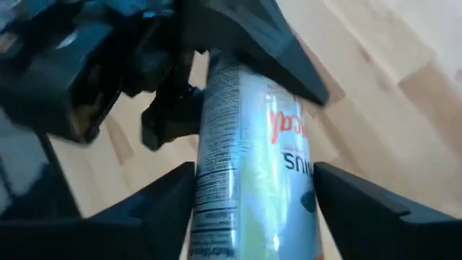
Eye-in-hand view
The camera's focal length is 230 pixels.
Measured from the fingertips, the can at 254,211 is 2.9 cm away.
